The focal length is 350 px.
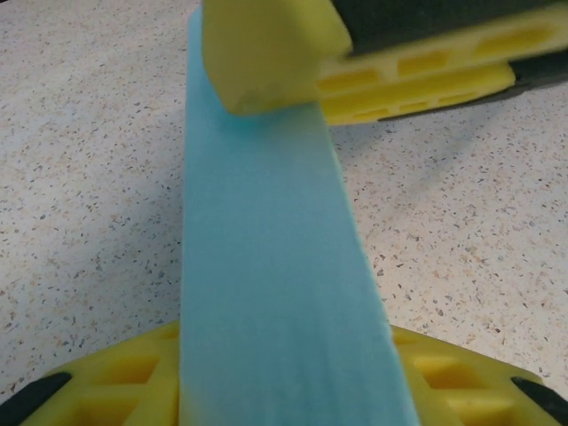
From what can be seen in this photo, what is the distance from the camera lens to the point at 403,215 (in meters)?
0.207

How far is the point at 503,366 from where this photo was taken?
6.6 centimetres

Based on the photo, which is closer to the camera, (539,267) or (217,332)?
(217,332)

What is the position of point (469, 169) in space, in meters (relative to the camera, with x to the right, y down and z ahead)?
(0.122, -0.029, 0.226)

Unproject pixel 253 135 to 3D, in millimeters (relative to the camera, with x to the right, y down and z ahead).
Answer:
(-7, -17, 78)

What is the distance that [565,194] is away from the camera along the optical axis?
21.3 cm

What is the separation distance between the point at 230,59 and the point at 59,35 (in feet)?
1.208

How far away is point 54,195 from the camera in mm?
220

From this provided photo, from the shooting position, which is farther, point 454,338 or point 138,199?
point 138,199

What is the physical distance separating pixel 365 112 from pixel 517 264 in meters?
0.155

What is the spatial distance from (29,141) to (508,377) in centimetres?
30.3

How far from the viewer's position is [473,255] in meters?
0.191

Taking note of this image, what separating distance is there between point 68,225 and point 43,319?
57 mm

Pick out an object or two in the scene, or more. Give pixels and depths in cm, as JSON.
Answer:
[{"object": "paper box", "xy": [266, 266], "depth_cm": 6.7}]

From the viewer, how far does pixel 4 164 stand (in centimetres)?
23.5

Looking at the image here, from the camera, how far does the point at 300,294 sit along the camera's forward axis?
0.063 m

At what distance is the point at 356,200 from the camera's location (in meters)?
0.214
